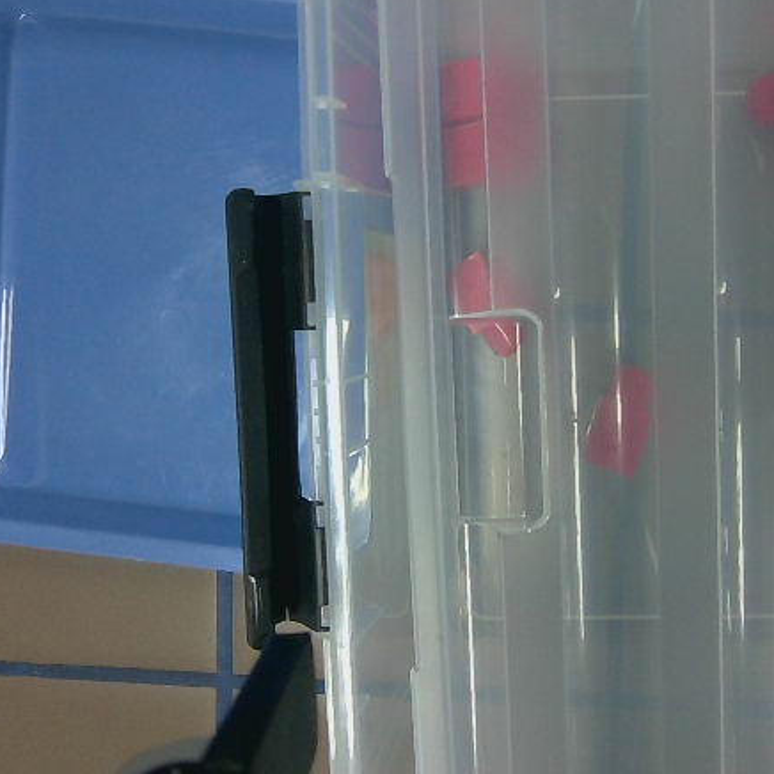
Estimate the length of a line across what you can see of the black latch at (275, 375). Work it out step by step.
Physical size ≈ 16.4 cm
Edges: (267, 196), (288, 618)
Size in the image = sqrt((288 - 267)^2 + (618 - 196)^2) = 423 px
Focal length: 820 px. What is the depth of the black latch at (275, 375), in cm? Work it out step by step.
Distance from the camera = focal length * physical size / size in the image = 820 * 16.4 / 423 = 31.8 cm
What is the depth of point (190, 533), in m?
0.484
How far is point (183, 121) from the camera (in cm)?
47.6
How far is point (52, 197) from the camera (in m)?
0.483
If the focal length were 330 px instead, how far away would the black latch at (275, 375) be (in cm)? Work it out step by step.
Distance from the camera = focal length * physical size / size in the image = 330 * 16.4 / 423 = 12.8 cm
